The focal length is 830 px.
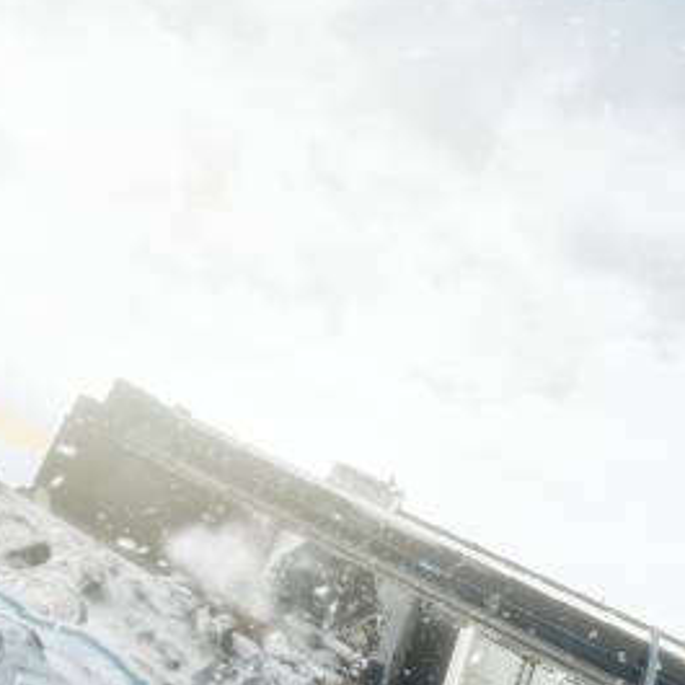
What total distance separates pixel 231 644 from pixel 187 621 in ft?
4.35

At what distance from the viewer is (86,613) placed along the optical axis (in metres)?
20.9

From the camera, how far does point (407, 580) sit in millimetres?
25890

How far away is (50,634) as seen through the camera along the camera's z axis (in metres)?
19.4

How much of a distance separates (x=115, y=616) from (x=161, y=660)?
5.65ft

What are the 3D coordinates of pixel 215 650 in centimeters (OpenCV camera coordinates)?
(-338, 732, 2203)

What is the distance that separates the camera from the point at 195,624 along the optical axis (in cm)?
2222

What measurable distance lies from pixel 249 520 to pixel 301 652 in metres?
3.82

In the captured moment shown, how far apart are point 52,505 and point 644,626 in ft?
61.1

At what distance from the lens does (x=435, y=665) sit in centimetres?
2486

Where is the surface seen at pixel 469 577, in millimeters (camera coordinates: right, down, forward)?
(3176, 6412, 27236)

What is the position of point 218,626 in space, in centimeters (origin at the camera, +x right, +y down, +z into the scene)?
(-338, 692, 2244)

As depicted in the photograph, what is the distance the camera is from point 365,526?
2822 cm

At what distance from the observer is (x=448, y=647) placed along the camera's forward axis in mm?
24917

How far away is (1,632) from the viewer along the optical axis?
16004 millimetres

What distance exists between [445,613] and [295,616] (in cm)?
878

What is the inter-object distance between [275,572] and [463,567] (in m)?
5.55

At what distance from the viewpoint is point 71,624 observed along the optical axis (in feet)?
65.6
